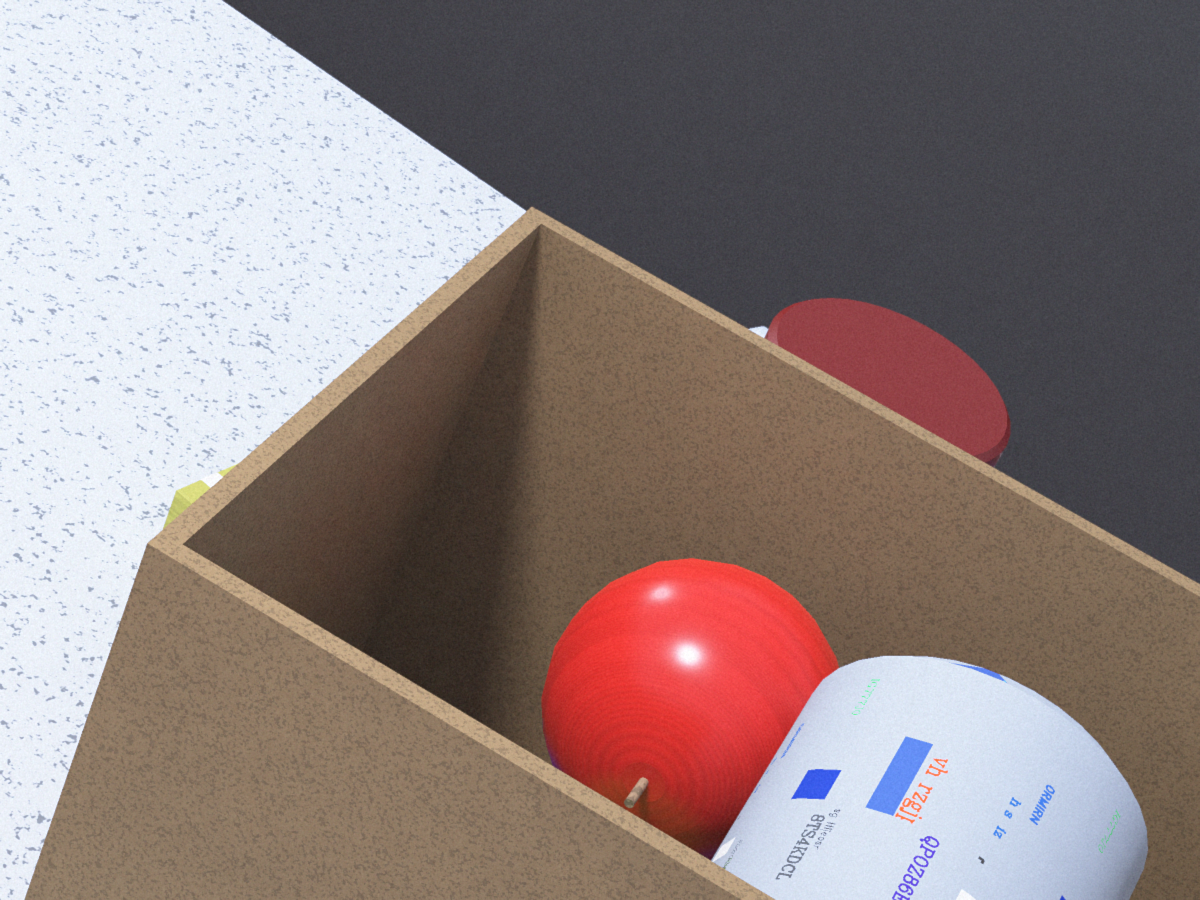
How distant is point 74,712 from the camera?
2.461 ft

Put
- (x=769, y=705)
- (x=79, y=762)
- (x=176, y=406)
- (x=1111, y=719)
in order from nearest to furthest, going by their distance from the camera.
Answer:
(x=79, y=762) → (x=769, y=705) → (x=1111, y=719) → (x=176, y=406)

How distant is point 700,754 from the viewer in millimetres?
644

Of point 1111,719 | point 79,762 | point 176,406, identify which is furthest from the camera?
point 176,406

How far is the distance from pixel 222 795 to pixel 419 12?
0.87 m

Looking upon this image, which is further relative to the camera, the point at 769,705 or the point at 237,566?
the point at 769,705

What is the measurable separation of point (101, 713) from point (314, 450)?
0.08 m

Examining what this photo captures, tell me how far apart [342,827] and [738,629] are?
129mm

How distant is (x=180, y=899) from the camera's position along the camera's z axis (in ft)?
1.95

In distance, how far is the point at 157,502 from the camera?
32.89 inches

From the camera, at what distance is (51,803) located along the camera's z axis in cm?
72.0

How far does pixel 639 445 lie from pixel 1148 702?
0.501 feet

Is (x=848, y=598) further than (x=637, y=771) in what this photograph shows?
Yes

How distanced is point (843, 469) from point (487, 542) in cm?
11.4

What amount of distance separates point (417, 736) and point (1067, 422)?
2.554 ft

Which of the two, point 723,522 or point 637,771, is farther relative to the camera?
point 723,522

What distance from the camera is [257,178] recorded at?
1005 mm

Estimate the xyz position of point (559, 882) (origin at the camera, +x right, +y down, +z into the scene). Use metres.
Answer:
(-0.008, 0.089, 0.548)

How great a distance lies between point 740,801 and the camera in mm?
650

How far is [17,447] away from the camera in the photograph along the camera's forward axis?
83.2cm

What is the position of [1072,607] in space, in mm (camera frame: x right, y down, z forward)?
(124, 41, 699)

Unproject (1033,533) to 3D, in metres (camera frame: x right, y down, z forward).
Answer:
(0.113, 0.022, 0.694)

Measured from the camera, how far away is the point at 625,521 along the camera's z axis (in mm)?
742
